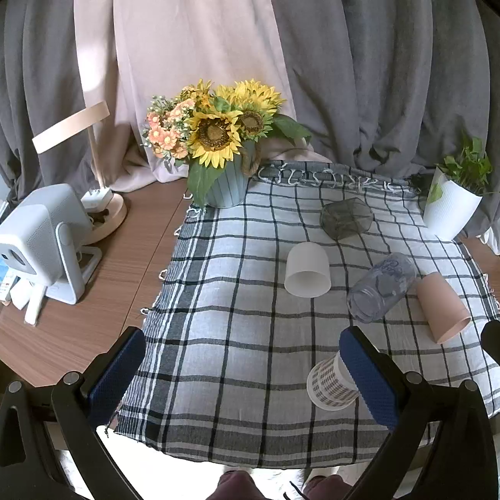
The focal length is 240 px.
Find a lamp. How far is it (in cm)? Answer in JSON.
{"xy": [75, 126], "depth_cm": 30.0}
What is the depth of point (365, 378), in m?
0.077
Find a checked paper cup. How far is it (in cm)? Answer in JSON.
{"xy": [330, 383], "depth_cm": 20.9}
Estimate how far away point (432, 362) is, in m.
0.252
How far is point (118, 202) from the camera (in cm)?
52.1
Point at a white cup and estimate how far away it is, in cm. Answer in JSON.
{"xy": [307, 270], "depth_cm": 31.1}
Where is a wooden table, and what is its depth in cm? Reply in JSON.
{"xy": [64, 339], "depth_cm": 31.2}
